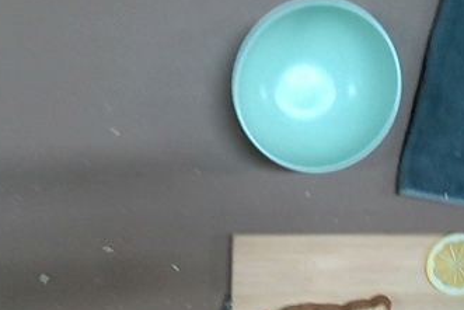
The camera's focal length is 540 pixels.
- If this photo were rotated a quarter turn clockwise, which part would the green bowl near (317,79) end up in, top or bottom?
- Bottom.
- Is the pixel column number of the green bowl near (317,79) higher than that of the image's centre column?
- Yes.
